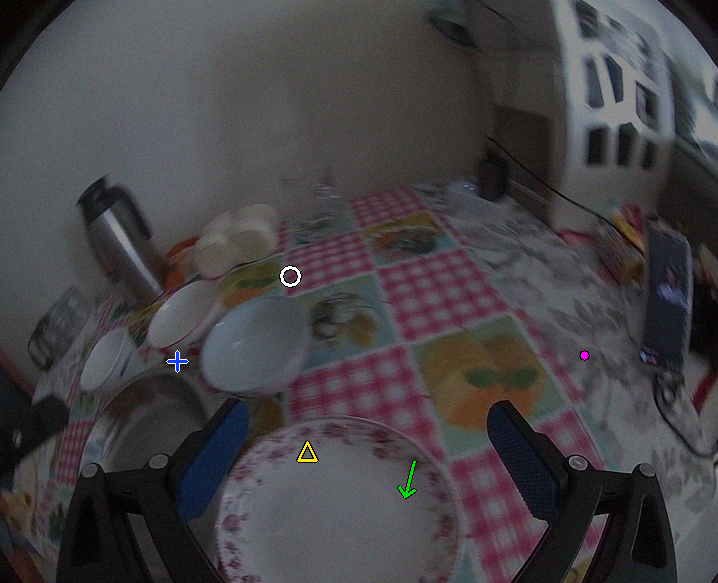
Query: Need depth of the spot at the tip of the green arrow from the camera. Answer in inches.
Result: About 6.5 inches
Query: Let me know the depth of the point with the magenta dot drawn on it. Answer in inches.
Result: About 8.4 inches
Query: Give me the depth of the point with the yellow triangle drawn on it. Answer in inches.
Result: About 8.0 inches
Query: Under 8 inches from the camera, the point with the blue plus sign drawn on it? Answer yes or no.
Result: No
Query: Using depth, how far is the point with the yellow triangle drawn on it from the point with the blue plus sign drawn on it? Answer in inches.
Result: About 9.6 inches
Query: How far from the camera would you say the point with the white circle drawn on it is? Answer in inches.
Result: About 15.8 inches
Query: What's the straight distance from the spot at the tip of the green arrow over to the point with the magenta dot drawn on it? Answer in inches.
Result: About 8.4 inches
